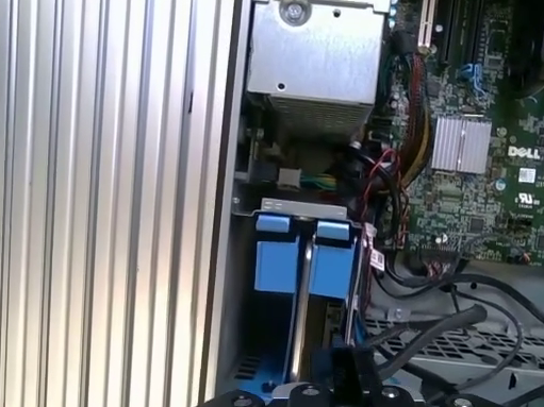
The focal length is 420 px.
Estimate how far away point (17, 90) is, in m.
0.36
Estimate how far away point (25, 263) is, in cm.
37.4
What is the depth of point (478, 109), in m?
0.34
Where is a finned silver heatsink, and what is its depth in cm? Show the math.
Pixel: (462, 136)
Edges: (458, 171), (464, 117)
Size in the image = √((464 − 458)² + (171 − 117)²) = 54 px
Actual size ≈ 4.3 cm
Depth = focal length × actual size ÷ size in the image = 420 × 4.3 ÷ 54 = 33.4 cm
